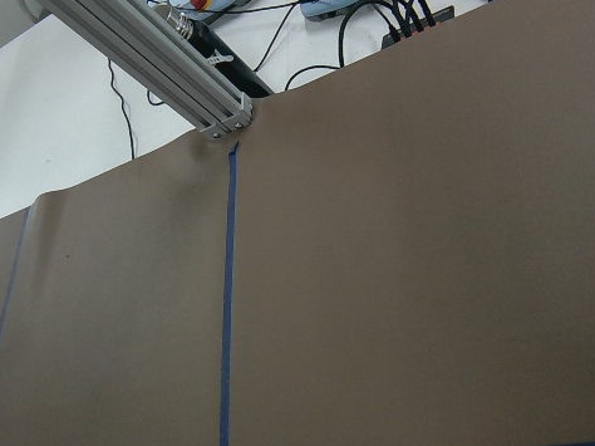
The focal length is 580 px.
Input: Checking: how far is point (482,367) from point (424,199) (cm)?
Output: 15.1 cm
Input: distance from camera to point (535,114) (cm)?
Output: 48.2 cm
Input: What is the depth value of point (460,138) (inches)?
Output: 20.2 in
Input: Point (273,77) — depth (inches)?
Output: 33.4 in
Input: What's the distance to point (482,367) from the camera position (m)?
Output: 0.425 m
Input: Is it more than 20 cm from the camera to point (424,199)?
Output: Yes
